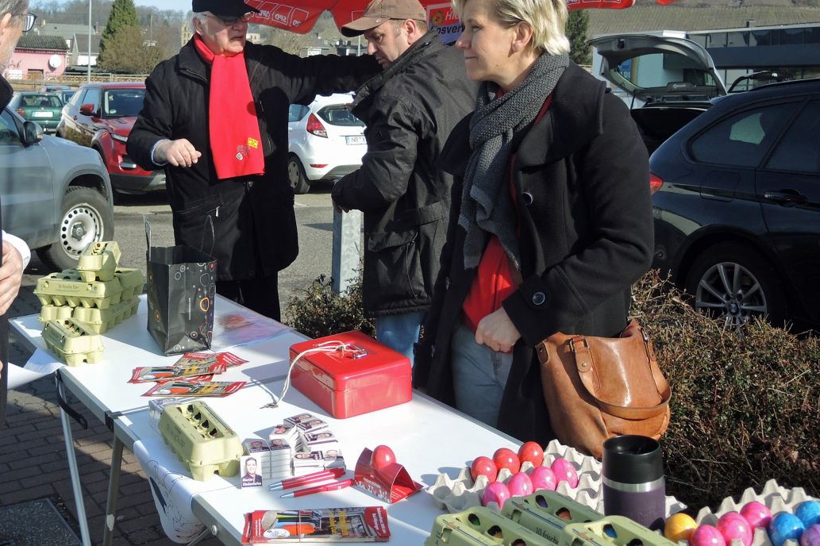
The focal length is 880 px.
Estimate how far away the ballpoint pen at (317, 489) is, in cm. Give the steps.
Opposite edges: (281, 497), (354, 482)
Physical size parallel to the image plane ~ 16.4 cm
Apparent size = sqrt((354 - 281)**2 + (497 - 482)**2) = 75 px
Distance = focal length * physical size / apparent size = 880 * 16.4 / 75 = 192.4 cm
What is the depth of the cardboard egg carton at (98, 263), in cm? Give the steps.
Opposite edges: (78, 261), (119, 261)
Physical size parallel to the image plane ~ 15.1 cm
Apparent size = 119 - 78 = 41 px
Distance = focal length * physical size / apparent size = 880 * 15.1 / 41 = 324.1 cm
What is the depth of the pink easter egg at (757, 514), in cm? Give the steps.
Opposite edges: (739, 513), (771, 513)
Physical size parallel to the image plane ~ 5.7 cm
Apparent size = 771 - 739 = 32 px
Distance = focal length * physical size / apparent size = 880 * 5.7 / 32 = 156.8 cm
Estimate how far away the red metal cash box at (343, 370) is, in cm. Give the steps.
Opposite edges: (290, 376), (411, 376)
Physical size parallel to the image plane ~ 33.2 cm
Apparent size = 411 - 290 = 121 px
Distance = focal length * physical size / apparent size = 880 * 33.2 / 121 = 241.5 cm
